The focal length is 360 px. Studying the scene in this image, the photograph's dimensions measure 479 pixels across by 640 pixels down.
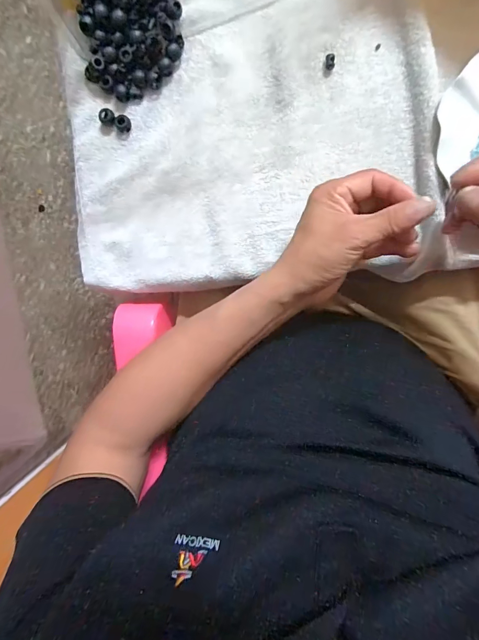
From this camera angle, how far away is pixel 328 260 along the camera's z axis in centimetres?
28.3

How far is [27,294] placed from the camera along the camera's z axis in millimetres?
904

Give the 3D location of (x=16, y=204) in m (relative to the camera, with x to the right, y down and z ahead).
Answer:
(-0.551, -0.285, 0.885)

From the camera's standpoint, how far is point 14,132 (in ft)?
2.84

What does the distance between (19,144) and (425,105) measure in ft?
3.01

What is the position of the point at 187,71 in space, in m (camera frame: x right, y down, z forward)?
(-0.051, -0.244, 0.351)

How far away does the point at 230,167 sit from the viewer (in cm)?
36.0

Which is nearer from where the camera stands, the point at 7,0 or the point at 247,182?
the point at 247,182

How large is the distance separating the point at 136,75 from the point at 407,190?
27.7 cm

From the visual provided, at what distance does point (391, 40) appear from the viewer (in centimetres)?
33.8

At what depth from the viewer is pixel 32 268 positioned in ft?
2.98

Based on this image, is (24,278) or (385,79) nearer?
(385,79)

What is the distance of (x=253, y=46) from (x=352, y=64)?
9.7 centimetres

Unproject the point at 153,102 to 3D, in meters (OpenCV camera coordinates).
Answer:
(-0.086, -0.217, 0.357)

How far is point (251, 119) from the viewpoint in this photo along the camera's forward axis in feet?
1.16

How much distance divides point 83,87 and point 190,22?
0.12 metres

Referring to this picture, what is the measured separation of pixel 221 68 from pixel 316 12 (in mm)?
102

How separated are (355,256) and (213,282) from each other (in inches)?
6.16

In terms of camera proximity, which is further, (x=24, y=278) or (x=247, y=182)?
(x=24, y=278)

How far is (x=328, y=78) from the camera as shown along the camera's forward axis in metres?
0.35

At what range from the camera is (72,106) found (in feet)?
1.19
